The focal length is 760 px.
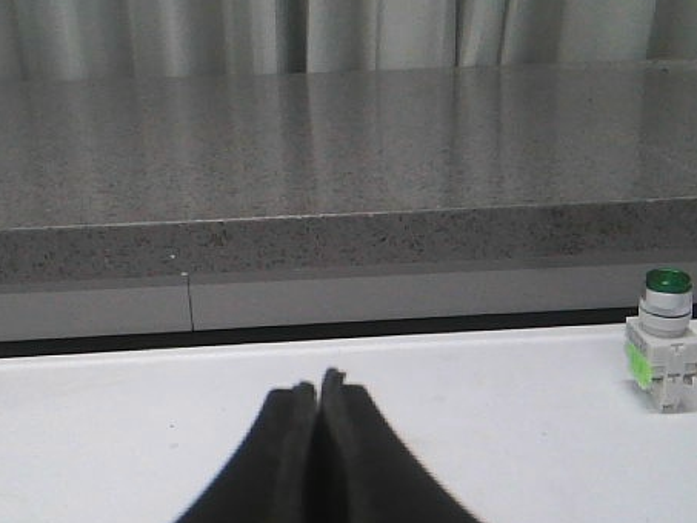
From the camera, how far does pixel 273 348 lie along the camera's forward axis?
0.524 meters

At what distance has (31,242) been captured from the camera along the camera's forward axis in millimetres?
480

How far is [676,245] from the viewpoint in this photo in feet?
1.737

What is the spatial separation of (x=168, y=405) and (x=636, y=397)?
284 mm

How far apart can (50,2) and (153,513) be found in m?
0.829

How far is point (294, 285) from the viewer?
0.523 m

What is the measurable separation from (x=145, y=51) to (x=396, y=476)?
104.5 cm

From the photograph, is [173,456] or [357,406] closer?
[357,406]

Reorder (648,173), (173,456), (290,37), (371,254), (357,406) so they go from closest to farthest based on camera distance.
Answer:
1. (357,406)
2. (173,456)
3. (371,254)
4. (648,173)
5. (290,37)

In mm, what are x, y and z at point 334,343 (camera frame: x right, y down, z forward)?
(-10, 58, 531)

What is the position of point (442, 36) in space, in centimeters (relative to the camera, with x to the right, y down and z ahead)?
(12.7, -30.6, 104.1)

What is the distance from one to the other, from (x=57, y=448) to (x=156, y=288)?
128 millimetres

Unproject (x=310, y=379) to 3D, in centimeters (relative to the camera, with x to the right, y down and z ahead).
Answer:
(-2.5, 7.6, 48.7)

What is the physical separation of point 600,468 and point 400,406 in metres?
0.116

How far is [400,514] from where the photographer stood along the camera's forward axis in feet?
0.248

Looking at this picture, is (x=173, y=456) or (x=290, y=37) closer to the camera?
(x=173, y=456)

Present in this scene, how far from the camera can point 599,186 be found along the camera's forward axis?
0.542 metres

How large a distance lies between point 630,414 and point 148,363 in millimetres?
303

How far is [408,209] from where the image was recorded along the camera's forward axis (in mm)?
505

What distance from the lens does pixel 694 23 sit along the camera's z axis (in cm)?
117.1

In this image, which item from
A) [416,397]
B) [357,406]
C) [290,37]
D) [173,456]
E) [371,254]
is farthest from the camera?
[290,37]

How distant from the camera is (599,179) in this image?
0.558 m

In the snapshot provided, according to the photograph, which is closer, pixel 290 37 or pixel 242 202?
pixel 242 202
